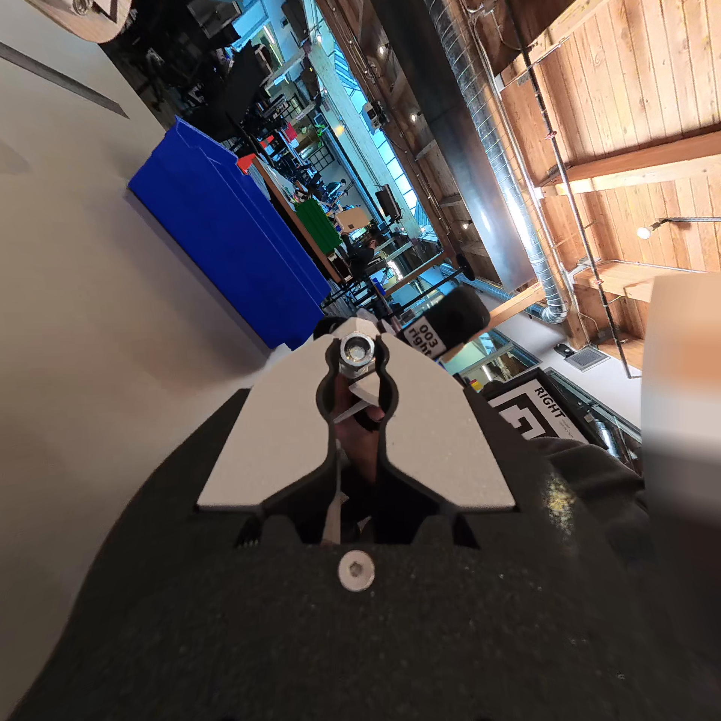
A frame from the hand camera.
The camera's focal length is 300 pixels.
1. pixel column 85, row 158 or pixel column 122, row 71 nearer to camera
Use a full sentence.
From the camera's viewpoint, the closer of pixel column 85, row 158 and pixel column 122, row 71 is pixel column 85, row 158.
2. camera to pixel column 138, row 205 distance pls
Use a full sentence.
Pixel column 138, row 205 lies at roughly 1.2 ft from the camera.
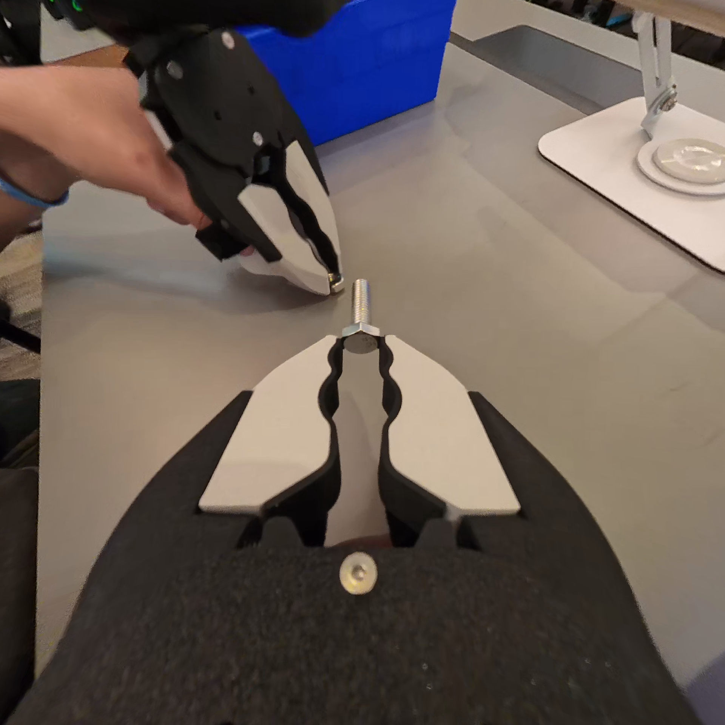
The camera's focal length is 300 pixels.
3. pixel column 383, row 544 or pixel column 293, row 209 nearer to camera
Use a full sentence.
From the camera's viewpoint, the closer of pixel column 383, row 544 and pixel column 293, row 209 is pixel column 383, row 544.
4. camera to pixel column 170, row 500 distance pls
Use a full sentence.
Pixel column 170, row 500 lies at roughly 0.2 ft from the camera.
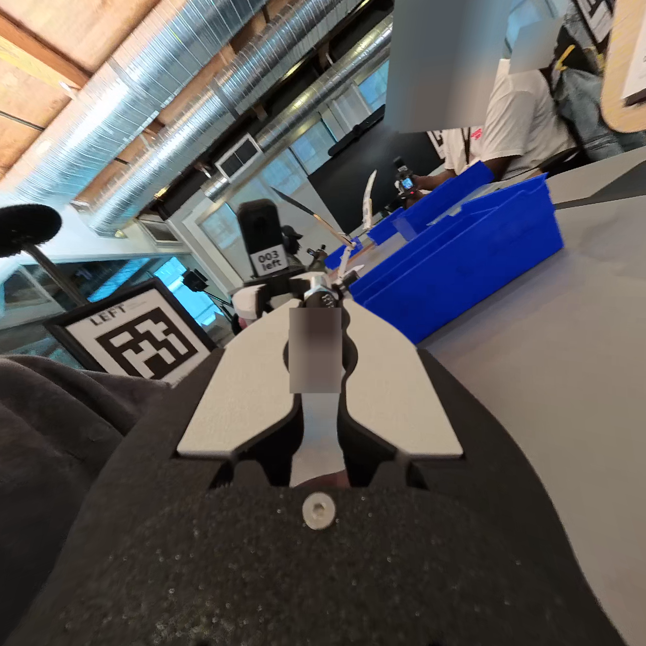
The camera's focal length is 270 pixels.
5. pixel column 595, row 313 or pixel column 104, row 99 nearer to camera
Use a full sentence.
From the camera's viewpoint, the closer of pixel column 595, row 313 and pixel column 104, row 99 is pixel column 595, row 313.
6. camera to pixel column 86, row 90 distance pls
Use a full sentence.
Pixel column 86, row 90 lies at roughly 7.1 ft from the camera.
